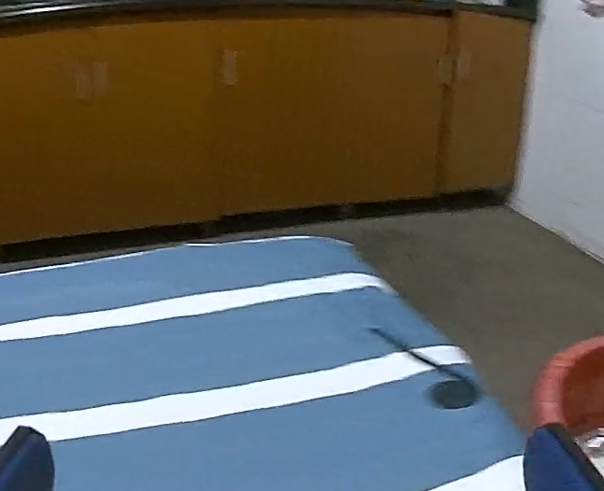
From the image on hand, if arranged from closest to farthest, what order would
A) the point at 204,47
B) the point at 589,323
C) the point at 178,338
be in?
the point at 178,338
the point at 589,323
the point at 204,47

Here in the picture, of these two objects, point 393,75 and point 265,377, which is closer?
point 265,377

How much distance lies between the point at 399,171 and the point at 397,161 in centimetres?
4.1

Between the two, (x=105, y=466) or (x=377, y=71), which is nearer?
(x=105, y=466)

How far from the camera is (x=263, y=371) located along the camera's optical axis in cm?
39.7

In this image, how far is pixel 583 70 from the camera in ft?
5.60

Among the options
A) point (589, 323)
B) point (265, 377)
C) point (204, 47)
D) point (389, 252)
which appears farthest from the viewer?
point (389, 252)

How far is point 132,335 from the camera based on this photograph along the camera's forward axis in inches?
17.16

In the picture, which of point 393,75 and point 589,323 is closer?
point 589,323

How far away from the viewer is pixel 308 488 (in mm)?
296

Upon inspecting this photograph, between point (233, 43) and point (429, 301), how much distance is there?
923mm

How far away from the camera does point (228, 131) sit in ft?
5.62

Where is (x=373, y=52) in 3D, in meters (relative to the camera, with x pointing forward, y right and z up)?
(1.755, 0.230, 0.617)

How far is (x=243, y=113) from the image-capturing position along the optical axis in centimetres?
170.5

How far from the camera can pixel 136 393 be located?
37.0 centimetres

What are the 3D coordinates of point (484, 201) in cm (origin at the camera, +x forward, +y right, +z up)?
(223.0, 73.2, 18.3)

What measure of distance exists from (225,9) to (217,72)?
189 mm

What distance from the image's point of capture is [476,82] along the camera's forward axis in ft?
6.28

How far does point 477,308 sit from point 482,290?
101 millimetres

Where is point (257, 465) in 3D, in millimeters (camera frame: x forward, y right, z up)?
(313, -26, -126)

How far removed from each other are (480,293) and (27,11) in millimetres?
1493

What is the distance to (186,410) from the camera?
1.167 feet

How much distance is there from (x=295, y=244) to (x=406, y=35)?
4.583 ft
